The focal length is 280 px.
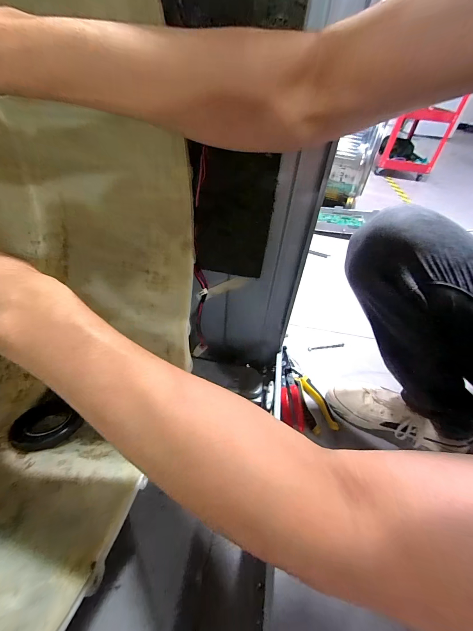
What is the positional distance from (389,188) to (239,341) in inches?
67.14

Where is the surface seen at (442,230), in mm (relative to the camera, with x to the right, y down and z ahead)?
(255, -106, 341)

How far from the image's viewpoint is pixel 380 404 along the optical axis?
0.55 m

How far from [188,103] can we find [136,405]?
222 mm

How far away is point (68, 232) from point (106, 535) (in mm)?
369

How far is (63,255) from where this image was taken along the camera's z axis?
402 mm

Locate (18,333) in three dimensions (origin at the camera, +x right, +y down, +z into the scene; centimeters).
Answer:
(-13.4, 1.1, 16.9)

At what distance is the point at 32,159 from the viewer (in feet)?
1.22

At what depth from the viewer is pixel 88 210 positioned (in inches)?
15.07

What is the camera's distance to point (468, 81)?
0.619 feet

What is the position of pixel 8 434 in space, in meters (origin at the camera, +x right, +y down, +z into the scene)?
(-0.241, 0.125, 0.291)

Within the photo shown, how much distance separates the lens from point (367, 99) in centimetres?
21.7

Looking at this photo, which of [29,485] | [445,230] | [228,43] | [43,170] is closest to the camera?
[228,43]

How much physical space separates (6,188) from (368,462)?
48.8 cm

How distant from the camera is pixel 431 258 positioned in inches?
13.38

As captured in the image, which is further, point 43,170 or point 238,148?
point 43,170

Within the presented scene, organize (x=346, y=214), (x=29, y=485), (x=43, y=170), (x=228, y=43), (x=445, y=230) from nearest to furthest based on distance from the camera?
(x=228, y=43) → (x=29, y=485) → (x=445, y=230) → (x=43, y=170) → (x=346, y=214)

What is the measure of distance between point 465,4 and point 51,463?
455 millimetres

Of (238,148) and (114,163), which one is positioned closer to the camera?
(238,148)

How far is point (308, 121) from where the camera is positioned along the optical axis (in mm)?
246

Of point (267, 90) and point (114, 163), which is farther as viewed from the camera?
point (114, 163)

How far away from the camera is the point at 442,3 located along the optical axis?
16.2cm

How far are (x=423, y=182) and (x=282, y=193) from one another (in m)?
2.08
